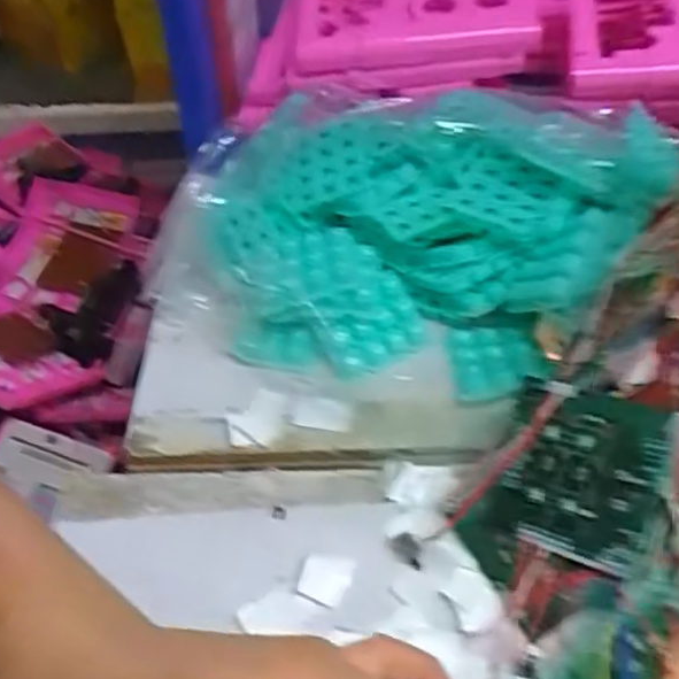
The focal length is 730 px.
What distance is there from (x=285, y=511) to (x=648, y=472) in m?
0.168

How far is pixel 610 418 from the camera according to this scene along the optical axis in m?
0.320

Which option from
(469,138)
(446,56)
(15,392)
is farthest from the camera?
(15,392)

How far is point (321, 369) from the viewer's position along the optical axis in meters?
0.405

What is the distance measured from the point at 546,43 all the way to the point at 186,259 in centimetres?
33.0

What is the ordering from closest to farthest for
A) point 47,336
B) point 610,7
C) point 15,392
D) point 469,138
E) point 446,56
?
point 469,138, point 446,56, point 610,7, point 15,392, point 47,336

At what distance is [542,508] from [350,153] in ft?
0.764

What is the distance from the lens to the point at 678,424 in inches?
12.10

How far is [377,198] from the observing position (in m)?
0.424

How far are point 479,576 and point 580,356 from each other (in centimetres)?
11.0

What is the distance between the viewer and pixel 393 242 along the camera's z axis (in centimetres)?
43.2

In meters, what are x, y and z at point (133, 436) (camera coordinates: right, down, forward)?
(-0.106, 0.050, 0.381)

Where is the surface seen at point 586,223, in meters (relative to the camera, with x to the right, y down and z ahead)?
(0.130, -0.061, 0.383)

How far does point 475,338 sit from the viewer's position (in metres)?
0.412

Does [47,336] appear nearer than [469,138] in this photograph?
No

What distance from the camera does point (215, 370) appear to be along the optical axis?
415 mm

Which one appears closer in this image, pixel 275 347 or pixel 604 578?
pixel 604 578

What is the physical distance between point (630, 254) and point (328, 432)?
0.171m

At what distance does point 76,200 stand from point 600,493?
2.699 feet

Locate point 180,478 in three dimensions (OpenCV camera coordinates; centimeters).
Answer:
(-8.2, 7.2, 38.3)

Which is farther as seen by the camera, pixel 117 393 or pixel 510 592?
pixel 117 393

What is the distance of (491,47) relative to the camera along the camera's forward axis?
474 millimetres

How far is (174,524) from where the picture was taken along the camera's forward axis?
366 millimetres
